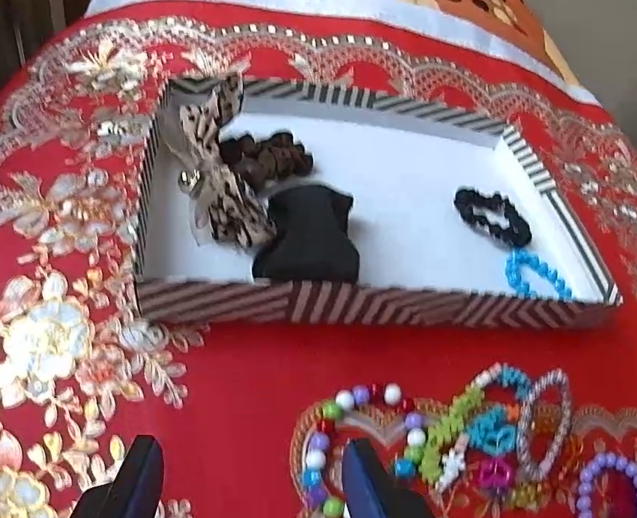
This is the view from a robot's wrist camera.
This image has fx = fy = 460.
Question: Give the pixel coordinates of a striped tray.
Answer: (354, 308)

